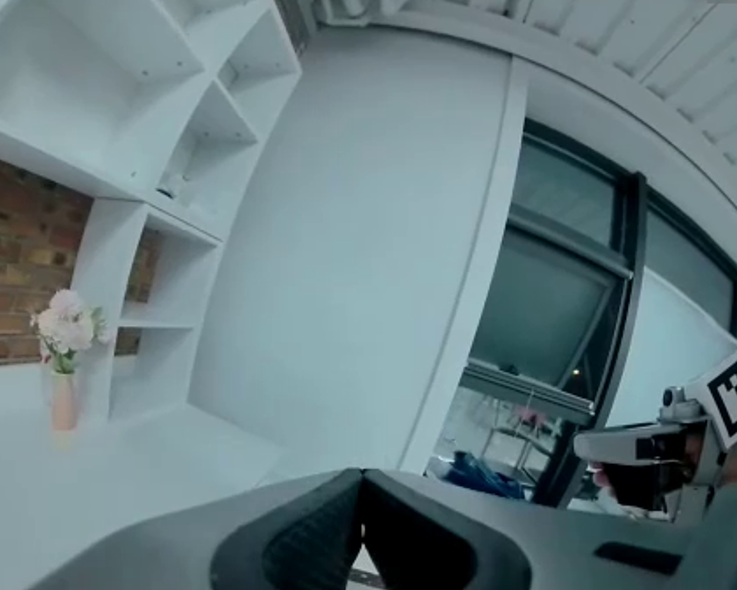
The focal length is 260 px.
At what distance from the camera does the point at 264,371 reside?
0.976m

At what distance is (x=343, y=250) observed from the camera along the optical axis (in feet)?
3.343

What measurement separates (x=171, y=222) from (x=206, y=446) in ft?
1.760

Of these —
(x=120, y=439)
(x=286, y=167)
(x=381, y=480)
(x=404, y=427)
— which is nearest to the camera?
(x=381, y=480)

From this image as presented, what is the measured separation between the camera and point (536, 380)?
4.564ft

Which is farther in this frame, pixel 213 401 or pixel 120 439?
pixel 213 401

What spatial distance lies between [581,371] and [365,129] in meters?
1.784

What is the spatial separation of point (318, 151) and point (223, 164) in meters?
0.470

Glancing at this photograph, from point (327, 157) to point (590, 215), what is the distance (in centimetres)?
162.8

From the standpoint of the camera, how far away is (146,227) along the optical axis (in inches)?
26.86

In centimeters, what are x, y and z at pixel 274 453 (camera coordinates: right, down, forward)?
(-24.9, 41.3, 59.2)

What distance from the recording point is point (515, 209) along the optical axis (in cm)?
125.6

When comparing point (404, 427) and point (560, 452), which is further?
point (560, 452)

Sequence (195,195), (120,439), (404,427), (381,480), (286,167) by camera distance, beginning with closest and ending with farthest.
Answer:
(381,480)
(120,439)
(195,195)
(404,427)
(286,167)

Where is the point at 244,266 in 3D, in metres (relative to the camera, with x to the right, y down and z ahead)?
(-0.507, -0.131, 1.041)

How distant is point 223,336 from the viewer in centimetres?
100.8

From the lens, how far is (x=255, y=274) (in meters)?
1.032

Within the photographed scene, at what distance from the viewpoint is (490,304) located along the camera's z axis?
1.436 meters

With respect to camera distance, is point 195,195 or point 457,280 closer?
point 195,195

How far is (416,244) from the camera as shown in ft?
3.292

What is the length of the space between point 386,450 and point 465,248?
834mm

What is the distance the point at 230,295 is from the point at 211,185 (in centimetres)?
46.7

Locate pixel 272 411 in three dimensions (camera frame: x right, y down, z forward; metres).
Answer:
(-0.386, 0.460, 0.951)
